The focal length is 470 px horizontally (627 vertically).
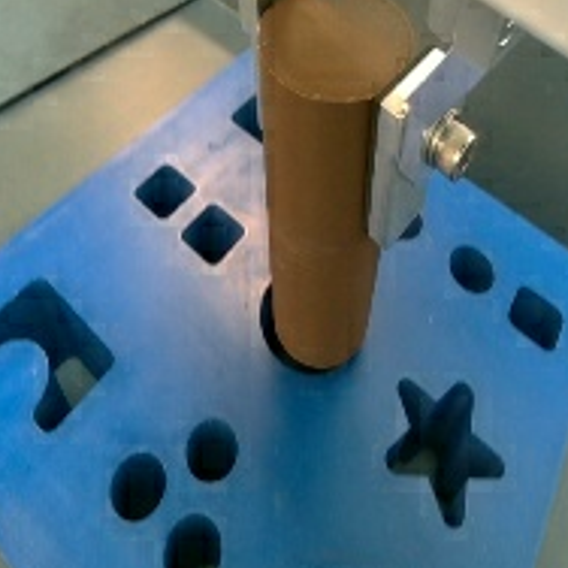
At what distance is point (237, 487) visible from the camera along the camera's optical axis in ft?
0.560

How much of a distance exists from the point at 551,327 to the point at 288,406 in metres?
0.131

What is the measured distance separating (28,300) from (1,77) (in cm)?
18.4

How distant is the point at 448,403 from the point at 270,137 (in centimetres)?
12.7

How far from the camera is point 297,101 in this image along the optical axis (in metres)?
0.106

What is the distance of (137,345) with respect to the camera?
0.195 meters

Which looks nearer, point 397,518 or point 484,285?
point 397,518

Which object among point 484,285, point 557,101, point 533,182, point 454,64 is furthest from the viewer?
point 533,182

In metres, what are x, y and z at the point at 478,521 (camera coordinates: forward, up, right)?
(0.168, -0.064, 0.070)

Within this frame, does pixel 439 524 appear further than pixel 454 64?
Yes

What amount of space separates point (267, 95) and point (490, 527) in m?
0.138

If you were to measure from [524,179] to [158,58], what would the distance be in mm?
278

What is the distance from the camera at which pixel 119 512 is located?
0.563ft

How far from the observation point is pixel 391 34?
0.113 m

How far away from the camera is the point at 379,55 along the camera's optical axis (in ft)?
0.359

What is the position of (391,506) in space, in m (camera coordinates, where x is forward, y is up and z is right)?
(0.170, -0.060, 0.039)

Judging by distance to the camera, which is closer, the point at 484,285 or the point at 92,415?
the point at 92,415

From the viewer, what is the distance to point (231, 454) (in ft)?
0.612

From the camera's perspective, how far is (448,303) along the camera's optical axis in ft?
0.695

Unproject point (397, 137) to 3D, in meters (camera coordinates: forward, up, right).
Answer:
(0.103, 0.025, 0.025)

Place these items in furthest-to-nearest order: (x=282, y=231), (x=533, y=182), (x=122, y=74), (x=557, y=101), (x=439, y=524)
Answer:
(x=122, y=74) > (x=533, y=182) > (x=557, y=101) > (x=439, y=524) > (x=282, y=231)

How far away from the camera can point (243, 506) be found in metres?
0.168

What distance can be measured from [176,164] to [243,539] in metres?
0.143
